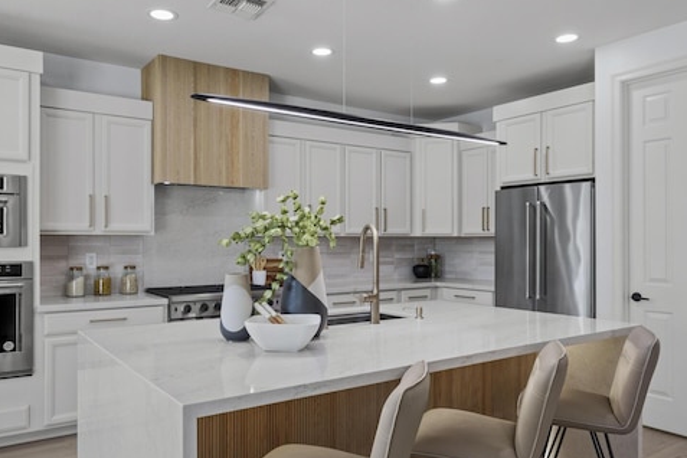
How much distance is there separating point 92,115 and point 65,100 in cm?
19

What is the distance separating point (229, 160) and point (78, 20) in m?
1.39

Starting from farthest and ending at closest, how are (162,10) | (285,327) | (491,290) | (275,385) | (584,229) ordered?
(491,290), (584,229), (162,10), (285,327), (275,385)

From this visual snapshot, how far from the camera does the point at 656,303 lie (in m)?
3.74

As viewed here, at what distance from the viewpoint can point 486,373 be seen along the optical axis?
269cm

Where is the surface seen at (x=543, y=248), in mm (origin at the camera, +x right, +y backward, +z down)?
(1503, -4301, 149)

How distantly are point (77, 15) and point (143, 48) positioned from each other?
586mm

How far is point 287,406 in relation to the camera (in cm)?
203

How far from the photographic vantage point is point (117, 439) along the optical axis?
167 cm

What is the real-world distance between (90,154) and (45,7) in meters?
0.97

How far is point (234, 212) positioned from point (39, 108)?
170 centimetres

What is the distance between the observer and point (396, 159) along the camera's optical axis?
5585 mm

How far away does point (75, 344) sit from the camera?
3.56 m

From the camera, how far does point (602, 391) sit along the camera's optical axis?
2.67 meters

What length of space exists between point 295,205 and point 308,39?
84.5 inches

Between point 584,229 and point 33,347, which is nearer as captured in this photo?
point 33,347

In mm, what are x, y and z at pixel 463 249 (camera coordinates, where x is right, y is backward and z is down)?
(1235, -5903, 220)

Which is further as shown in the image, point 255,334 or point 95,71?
point 95,71

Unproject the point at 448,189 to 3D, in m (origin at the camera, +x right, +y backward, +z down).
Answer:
(1.00, -5.48, -0.37)

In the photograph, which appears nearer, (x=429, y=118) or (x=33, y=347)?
(x=33, y=347)

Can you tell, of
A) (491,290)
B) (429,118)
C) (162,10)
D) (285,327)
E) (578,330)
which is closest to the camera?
(285,327)

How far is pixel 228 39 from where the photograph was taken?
148 inches

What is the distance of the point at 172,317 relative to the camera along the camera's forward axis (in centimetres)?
385
